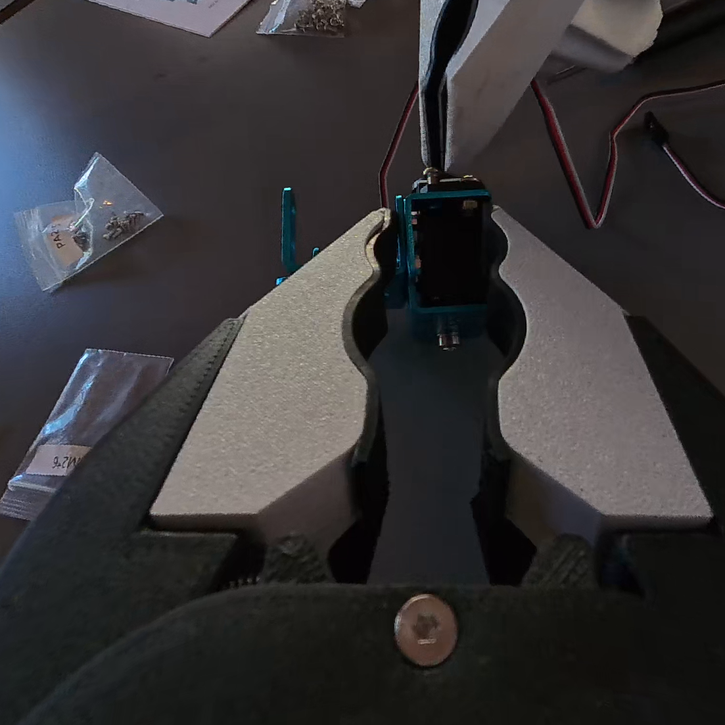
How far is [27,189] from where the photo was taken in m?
0.297

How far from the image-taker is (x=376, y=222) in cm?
12.1

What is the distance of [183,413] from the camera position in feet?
0.277

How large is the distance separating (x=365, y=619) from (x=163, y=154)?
0.277 meters

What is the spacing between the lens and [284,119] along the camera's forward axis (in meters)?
0.260

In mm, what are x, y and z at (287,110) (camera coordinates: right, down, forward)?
(-38, -131, 261)

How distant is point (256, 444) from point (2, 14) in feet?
1.647

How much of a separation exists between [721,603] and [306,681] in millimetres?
42

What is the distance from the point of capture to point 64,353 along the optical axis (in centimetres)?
24.1

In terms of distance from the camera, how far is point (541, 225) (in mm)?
190

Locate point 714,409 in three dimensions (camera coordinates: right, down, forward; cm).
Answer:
(5.1, 0.7, 7.2)

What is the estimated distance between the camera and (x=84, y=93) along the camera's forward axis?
323 mm

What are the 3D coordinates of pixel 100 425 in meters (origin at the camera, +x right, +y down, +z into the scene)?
(-0.093, 0.019, 0.220)

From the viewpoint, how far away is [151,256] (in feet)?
0.816

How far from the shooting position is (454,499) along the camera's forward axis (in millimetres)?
168

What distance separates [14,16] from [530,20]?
1.471 feet
